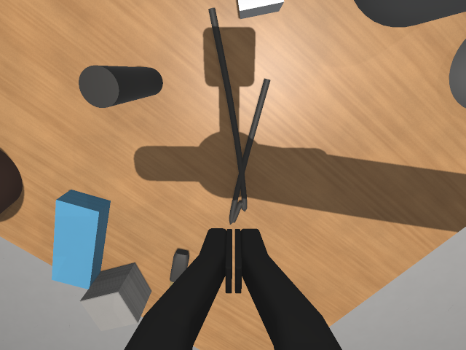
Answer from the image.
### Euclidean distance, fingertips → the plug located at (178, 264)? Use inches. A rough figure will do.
Around 6 in

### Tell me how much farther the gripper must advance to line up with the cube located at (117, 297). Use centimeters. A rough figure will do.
Around 8 cm

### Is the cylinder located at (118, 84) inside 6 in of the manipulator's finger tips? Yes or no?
Yes

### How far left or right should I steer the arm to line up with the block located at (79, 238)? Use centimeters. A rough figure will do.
14 cm to the left

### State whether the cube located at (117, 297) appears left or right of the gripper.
Left

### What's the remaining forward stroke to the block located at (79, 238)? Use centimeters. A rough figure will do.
Around 10 cm

